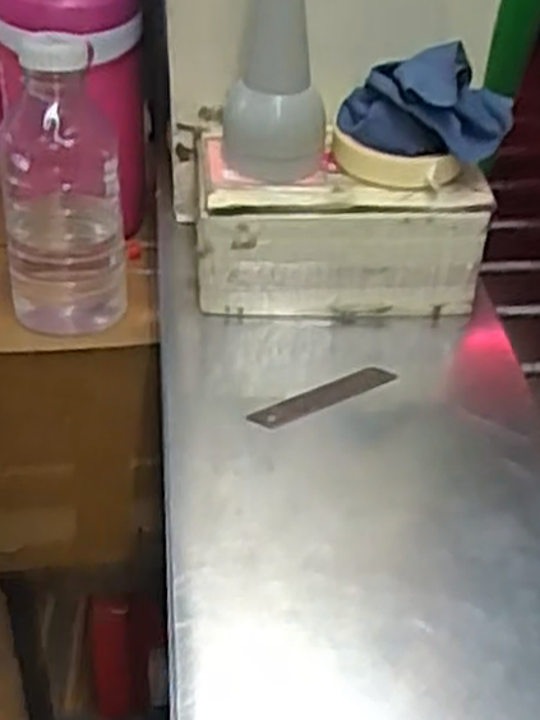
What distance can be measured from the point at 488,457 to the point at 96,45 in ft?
1.42

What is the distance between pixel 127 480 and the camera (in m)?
0.90

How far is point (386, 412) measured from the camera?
0.70 metres

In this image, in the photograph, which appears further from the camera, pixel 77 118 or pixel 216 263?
pixel 77 118

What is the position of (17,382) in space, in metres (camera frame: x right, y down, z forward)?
(-0.205, 0.018, 0.788)

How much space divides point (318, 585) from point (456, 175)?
0.30 m

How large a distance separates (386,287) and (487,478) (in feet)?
0.53

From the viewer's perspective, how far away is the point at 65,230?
0.76 meters

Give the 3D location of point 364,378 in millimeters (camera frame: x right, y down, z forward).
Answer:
(61, 12, 621)

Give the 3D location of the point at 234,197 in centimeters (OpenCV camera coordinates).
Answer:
(-2.3, -10.5, 63.0)

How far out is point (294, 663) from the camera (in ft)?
1.53

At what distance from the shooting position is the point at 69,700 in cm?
114.8

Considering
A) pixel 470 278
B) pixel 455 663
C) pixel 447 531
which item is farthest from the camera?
pixel 470 278

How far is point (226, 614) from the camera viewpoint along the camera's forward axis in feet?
1.60

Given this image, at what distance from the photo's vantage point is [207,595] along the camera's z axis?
495 mm

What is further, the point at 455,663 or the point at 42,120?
the point at 42,120

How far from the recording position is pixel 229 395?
2.314 feet

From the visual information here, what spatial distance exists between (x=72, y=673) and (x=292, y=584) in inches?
28.07

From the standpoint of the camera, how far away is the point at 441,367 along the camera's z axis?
70.8 centimetres

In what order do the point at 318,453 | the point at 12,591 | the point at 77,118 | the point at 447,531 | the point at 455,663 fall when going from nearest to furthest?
the point at 455,663 < the point at 447,531 < the point at 318,453 < the point at 77,118 < the point at 12,591

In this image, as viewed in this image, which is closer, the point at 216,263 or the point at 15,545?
the point at 216,263

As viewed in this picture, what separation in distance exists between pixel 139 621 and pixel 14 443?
0.34m
